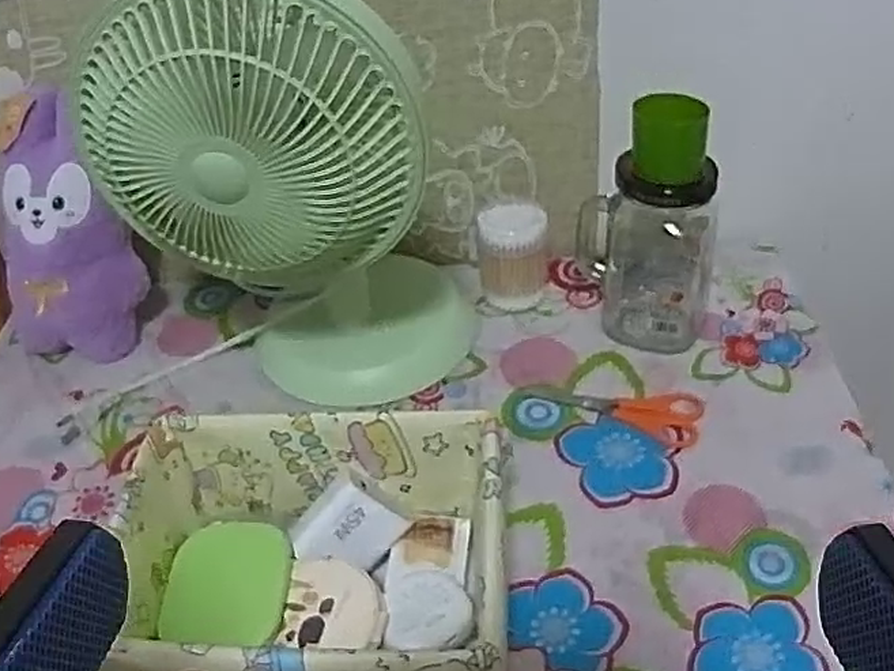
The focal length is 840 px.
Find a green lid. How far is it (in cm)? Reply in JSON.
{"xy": [670, 123], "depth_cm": 53.4}
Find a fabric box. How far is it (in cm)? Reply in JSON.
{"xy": [436, 462], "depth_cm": 46.8}
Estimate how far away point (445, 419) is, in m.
0.46
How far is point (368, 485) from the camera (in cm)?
46.7
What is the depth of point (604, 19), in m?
0.64
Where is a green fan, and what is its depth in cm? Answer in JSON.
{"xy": [246, 105], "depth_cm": 41.8}
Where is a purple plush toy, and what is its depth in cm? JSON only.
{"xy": [80, 283], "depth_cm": 62.7}
